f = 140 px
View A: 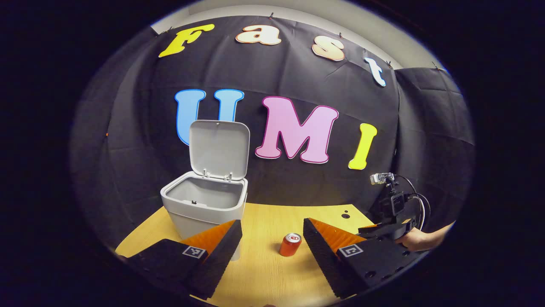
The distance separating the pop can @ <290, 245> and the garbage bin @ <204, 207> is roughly 30.7 centimeters.
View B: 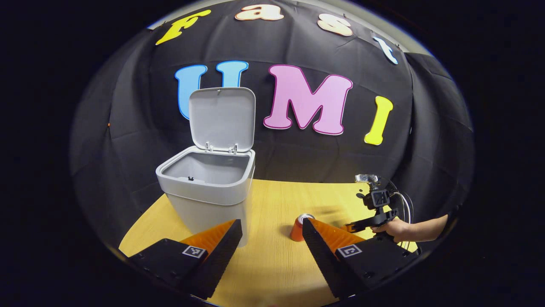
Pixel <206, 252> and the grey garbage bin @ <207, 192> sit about 17.2 centimeters from each other.
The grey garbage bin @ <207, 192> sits 22.0 centimeters from the camera.
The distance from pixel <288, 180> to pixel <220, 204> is 53.5 centimeters.
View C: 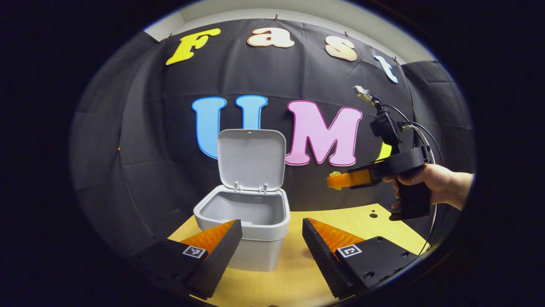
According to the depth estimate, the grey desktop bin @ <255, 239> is 22.9 centimeters from the camera.
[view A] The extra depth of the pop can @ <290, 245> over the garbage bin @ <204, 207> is 11.0 centimeters.
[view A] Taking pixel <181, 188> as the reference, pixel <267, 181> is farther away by 34.4 centimeters.
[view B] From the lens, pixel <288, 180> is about 73.4 centimeters away.
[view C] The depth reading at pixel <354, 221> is 56.8 centimeters.
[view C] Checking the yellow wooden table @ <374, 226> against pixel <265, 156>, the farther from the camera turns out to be the yellow wooden table @ <374, 226>.
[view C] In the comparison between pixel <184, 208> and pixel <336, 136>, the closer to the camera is pixel <336, 136>.
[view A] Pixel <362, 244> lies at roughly 6.1 centimeters from the camera.
